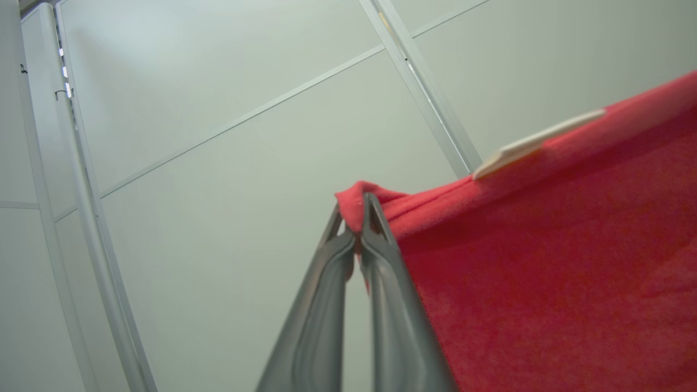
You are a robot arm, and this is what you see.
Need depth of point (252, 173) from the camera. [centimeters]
Roughly 75 centimeters from the viewpoint.
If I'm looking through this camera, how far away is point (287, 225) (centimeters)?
About 72 centimeters from the camera.
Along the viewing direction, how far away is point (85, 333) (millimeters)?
750 millimeters, roughly.
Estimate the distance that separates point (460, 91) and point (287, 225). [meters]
approx 0.59 meters
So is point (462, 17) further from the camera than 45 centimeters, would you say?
yes
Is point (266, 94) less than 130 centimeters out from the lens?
yes
